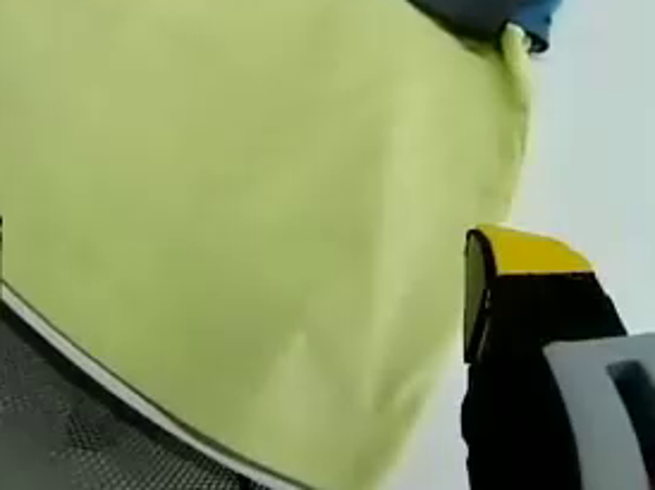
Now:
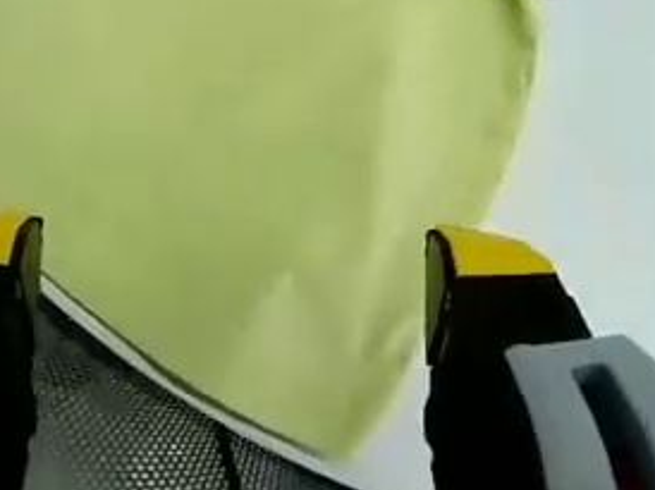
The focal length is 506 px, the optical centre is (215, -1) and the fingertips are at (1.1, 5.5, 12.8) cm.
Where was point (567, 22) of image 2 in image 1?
[560, 81]
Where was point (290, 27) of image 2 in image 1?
[292, 110]
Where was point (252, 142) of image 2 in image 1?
[259, 217]
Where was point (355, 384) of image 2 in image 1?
[366, 438]
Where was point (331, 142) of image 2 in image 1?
[334, 213]
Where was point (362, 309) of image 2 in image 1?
[371, 365]
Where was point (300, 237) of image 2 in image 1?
[307, 301]
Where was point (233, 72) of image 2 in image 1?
[239, 154]
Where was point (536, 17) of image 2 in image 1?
[528, 82]
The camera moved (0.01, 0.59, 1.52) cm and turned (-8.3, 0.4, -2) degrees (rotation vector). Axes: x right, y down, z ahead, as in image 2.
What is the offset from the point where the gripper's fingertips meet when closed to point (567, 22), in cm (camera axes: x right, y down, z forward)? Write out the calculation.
Same point in image 1: (560, 81)
Lens distortion: too large to triangulate
Depth ≈ 21.3 cm
Right of the camera ≈ 18.0 cm
Down from the camera ≈ 1.2 cm
From the fingertips = (right, down, depth) - fingertips = (18.0, 1.2, 21.3) - (1.1, 5.5, 12.8) = (16.9, -4.3, 8.5) cm
Between the fingers? no
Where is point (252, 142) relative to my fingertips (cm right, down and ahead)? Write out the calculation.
Same point in image 1: (259, 217)
Lens distortion: too large to triangulate
Depth ≈ 18.2 cm
Right of the camera ≈ 1.4 cm
Down from the camera ≈ 5.3 cm
From the fingertips = (right, down, depth) - fingertips = (1.4, 5.3, 18.2) - (1.1, 5.5, 12.8) = (0.3, -0.2, 5.4) cm
Between the fingers? no
